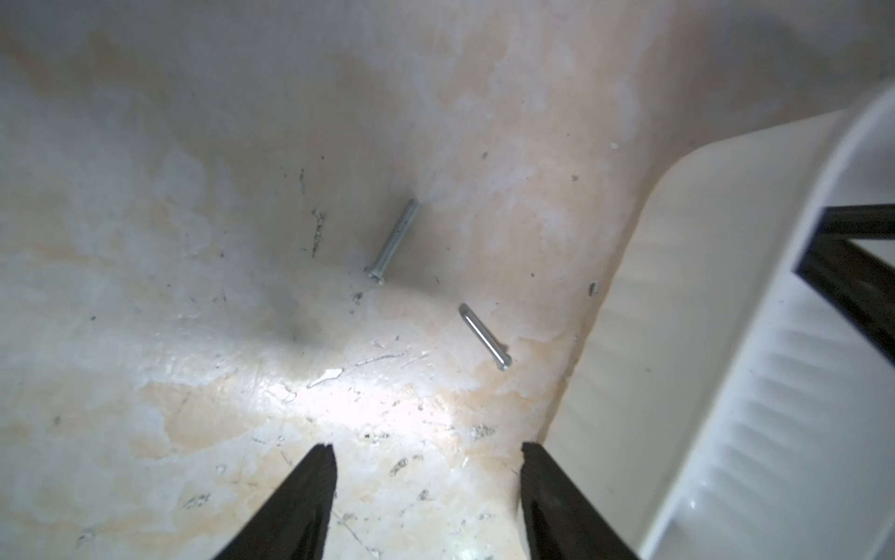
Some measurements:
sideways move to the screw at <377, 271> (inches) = 1 to the left
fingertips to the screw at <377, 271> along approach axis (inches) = 2
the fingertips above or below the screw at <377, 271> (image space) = below
